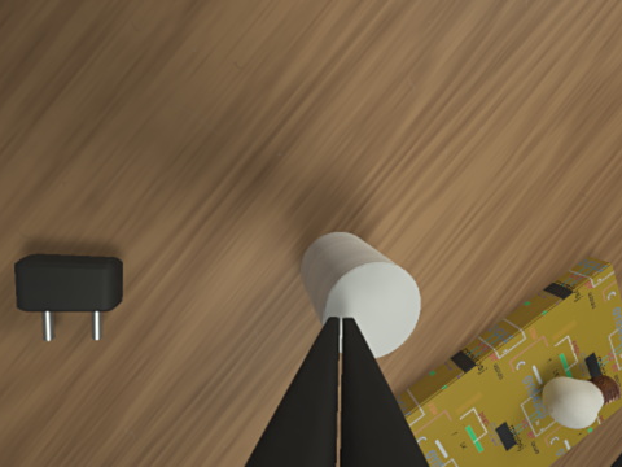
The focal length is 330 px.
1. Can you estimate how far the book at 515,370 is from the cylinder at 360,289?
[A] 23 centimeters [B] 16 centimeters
B
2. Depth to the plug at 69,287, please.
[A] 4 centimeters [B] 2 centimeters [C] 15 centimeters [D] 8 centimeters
C
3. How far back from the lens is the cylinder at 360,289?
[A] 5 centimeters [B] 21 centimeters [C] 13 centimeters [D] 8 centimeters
C
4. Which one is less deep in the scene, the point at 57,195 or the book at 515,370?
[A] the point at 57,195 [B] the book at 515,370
A
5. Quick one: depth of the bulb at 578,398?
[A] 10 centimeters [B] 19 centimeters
B
